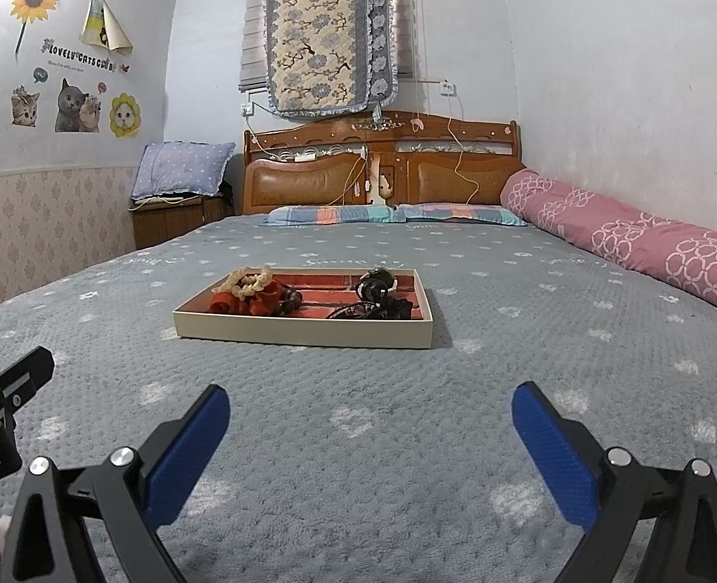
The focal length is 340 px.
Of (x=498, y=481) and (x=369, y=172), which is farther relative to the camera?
(x=369, y=172)

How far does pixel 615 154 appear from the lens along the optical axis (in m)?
0.97

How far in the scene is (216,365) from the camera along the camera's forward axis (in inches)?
13.70

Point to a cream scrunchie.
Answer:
(248, 280)

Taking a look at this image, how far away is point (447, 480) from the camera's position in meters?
0.20

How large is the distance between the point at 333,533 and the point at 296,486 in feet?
0.15

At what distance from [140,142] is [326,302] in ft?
7.22

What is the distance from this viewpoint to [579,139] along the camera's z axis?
1.23m

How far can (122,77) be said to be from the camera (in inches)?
59.03

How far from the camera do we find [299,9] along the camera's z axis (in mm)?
1707

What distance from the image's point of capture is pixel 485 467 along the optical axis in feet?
0.67

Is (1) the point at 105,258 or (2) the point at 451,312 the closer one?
(2) the point at 451,312

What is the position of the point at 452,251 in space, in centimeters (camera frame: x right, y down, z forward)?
(26.7, -11.2, 95.0)

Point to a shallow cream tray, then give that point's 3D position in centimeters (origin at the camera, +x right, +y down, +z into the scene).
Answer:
(301, 333), at (-6.5, 4.9, 39.1)

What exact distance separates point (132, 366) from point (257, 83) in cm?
221.6

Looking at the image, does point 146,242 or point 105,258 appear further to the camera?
point 146,242

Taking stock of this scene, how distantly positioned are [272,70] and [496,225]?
5.514 ft

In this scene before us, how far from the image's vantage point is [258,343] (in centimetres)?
40.2

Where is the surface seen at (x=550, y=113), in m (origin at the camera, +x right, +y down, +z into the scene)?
(1.025, -0.955, 1.460)
